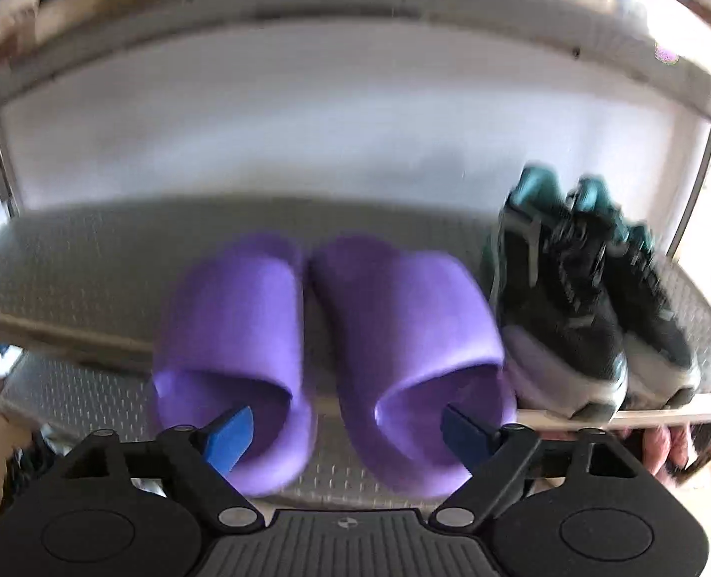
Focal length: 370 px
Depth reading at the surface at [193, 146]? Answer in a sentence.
Along the camera's viewing axis, the surface at [193, 146] is 448 mm out.
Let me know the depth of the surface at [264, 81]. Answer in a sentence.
The distance from the camera to the surface at [264, 81] is 404 mm.
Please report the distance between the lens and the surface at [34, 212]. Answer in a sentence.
The range from the camera to the surface at [34, 212] is 403 mm.
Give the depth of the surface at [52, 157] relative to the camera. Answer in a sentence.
The camera sees the surface at [52, 157] at a depth of 451 mm.
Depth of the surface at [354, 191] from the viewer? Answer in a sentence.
The camera sees the surface at [354, 191] at a depth of 466 mm.
